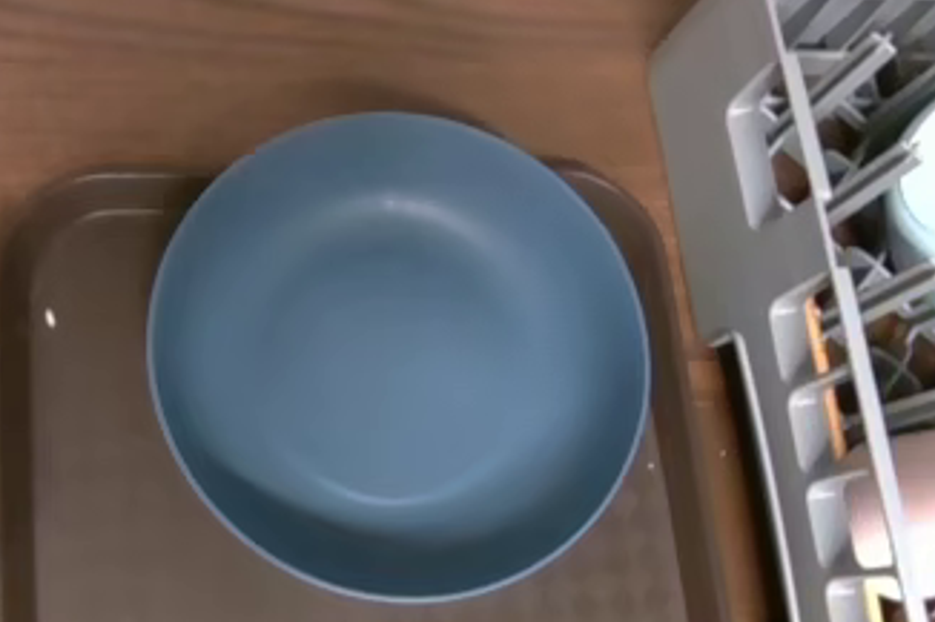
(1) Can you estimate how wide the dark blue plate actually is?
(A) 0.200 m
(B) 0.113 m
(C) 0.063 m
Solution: A
